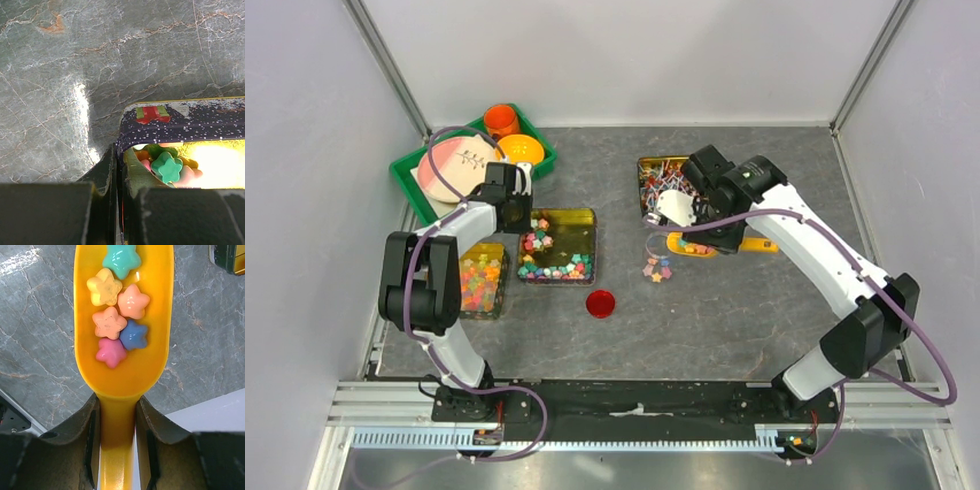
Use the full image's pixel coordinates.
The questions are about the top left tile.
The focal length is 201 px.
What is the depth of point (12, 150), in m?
0.172
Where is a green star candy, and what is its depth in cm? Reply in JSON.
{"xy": [166, 167], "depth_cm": 15.6}
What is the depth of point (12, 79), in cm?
15.5
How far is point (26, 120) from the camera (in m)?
0.165
